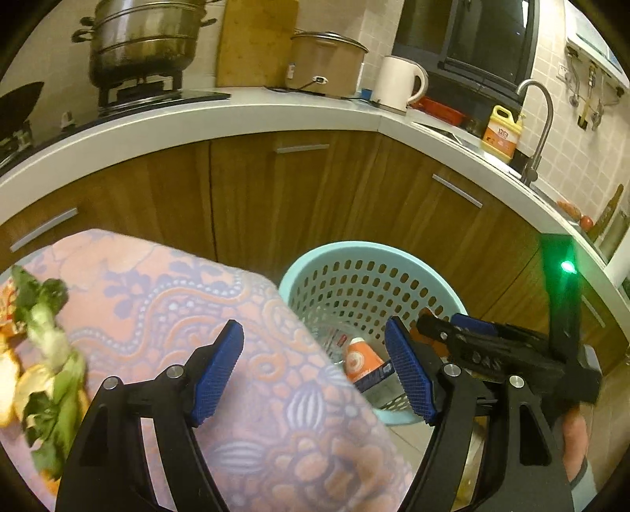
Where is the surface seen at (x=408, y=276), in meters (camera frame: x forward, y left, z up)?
(0.384, -0.157, -0.025)

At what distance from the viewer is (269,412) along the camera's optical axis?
0.433 feet

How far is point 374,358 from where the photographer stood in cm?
42.8

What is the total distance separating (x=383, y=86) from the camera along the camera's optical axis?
0.710 meters

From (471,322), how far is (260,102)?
0.440 meters

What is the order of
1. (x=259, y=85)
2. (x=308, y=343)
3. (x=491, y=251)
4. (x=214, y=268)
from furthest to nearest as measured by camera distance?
(x=259, y=85) → (x=491, y=251) → (x=214, y=268) → (x=308, y=343)

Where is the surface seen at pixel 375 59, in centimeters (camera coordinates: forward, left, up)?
(82.4, -29.0, 95.9)

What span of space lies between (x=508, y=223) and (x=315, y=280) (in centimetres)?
45.1

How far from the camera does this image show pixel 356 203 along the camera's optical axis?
0.730 meters

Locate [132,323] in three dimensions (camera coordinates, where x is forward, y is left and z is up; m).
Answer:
(0.145, 0.143, -0.049)

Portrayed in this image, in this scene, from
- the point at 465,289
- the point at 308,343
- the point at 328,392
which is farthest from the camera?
the point at 465,289

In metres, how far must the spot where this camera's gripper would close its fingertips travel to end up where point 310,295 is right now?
0.240

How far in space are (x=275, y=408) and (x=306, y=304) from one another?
239 millimetres

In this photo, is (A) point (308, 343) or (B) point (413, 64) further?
(B) point (413, 64)

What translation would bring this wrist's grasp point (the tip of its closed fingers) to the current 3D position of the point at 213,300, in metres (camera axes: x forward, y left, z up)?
(0.050, 0.082, 0.004)

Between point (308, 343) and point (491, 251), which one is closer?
point (308, 343)

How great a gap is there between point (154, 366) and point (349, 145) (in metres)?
0.594

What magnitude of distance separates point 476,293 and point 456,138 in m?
0.636

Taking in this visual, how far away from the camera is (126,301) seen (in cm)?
15.5

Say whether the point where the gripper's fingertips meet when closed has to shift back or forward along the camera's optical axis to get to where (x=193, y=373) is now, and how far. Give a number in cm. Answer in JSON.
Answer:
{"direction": "back", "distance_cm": 5.4}

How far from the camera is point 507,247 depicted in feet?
1.410

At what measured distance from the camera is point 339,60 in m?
0.565

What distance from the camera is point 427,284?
1.163 ft

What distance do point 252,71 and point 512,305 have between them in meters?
1.132

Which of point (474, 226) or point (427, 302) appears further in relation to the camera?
point (474, 226)

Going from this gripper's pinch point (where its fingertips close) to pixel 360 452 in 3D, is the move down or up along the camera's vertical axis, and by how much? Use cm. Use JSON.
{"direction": "down", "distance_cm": 9.2}

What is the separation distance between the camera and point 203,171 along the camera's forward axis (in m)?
0.343
